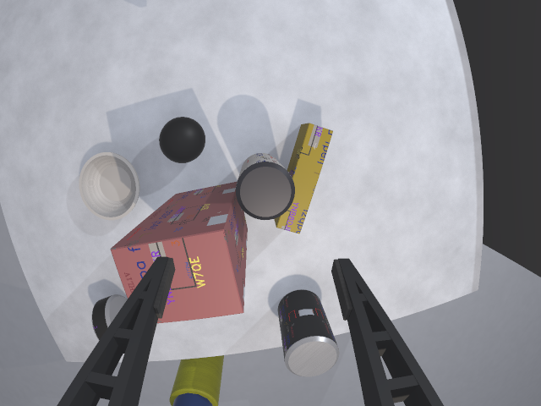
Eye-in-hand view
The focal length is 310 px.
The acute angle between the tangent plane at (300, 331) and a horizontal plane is 90°.
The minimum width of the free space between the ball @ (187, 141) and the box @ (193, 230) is 1.5 in.
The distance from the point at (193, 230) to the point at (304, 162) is 6.8 in.
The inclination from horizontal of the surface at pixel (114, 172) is 0°.
